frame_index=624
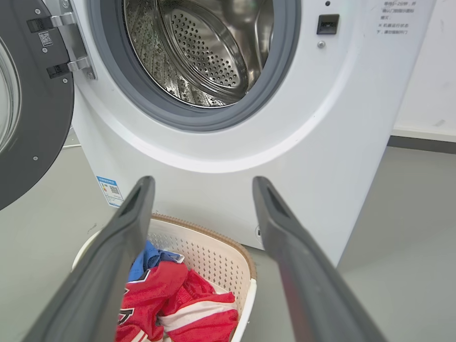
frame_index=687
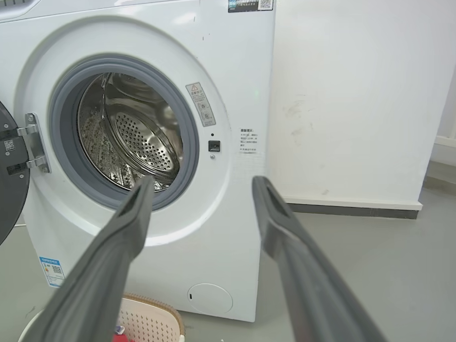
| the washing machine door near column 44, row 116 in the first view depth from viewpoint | 41cm |
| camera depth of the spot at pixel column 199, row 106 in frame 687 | 45cm |
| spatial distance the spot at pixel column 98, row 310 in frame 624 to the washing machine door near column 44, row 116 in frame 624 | 48cm |
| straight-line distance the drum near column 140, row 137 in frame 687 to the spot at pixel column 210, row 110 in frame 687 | 52cm |
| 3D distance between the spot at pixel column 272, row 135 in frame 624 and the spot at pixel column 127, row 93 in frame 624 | 28cm |
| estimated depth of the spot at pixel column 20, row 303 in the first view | 51cm |
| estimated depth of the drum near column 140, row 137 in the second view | 89cm |
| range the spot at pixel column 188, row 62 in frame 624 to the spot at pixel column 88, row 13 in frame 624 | 40cm |
